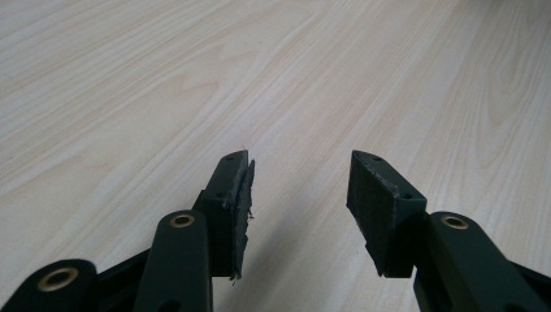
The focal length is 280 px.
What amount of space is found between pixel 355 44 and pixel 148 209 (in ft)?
0.624

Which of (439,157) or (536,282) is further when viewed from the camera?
(439,157)

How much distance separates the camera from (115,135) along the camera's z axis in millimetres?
159

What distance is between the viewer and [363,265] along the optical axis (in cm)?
13.8

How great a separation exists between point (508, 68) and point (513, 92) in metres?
0.029

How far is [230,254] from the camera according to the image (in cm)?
7.5

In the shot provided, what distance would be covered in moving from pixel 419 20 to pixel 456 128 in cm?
11.8

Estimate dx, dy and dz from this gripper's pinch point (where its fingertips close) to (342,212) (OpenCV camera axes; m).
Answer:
(0.026, 0.023, 0.038)

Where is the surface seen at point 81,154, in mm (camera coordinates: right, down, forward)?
(-105, -1, 151)

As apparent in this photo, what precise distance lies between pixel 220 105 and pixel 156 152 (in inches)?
1.89

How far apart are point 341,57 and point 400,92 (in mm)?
51

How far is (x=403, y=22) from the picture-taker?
24.6 cm

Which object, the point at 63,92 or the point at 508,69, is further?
the point at 508,69

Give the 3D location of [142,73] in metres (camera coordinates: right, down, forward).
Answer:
(-0.087, -0.054, 0.184)

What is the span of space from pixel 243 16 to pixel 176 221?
202 mm

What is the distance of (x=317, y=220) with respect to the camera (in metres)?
0.147

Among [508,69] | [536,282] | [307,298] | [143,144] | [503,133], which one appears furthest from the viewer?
[508,69]

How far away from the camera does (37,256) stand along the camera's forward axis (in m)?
0.124

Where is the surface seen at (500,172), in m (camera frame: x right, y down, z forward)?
(0.142, 0.010, 0.176)

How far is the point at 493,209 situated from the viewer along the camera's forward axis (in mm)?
162

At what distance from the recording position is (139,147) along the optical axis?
0.157 meters

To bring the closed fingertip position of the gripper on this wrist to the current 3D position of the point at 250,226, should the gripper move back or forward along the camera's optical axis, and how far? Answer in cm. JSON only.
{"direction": "forward", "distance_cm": 2.8}

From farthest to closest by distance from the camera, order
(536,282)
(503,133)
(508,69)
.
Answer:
(508,69) → (503,133) → (536,282)

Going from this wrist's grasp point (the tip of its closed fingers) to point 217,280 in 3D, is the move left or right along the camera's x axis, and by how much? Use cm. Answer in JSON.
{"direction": "left", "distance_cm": 3.6}

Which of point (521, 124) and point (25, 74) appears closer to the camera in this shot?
point (25, 74)

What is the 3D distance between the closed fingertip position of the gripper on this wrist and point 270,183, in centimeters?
4.4

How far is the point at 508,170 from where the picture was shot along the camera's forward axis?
0.581ft
